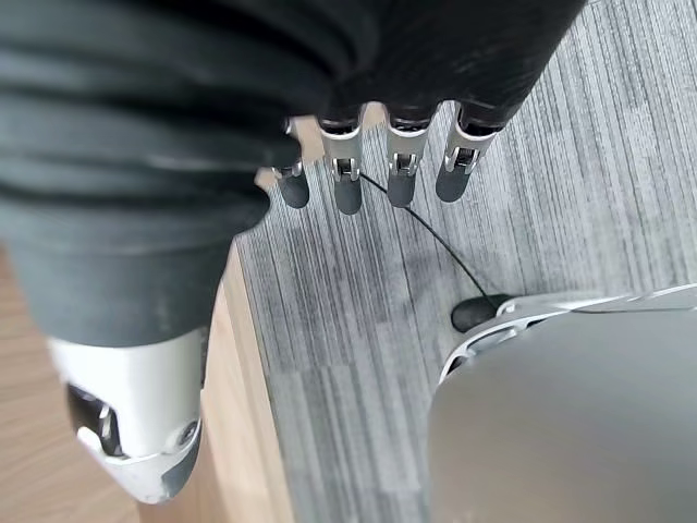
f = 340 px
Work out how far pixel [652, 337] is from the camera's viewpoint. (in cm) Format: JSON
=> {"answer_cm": 16.1}
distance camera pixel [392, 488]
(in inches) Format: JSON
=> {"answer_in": 25.8}
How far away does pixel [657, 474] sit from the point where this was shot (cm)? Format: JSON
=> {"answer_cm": 10.9}
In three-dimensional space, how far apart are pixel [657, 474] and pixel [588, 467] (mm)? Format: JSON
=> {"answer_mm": 20}
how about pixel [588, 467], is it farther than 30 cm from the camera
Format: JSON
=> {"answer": false}
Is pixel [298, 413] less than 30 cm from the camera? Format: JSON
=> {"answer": false}
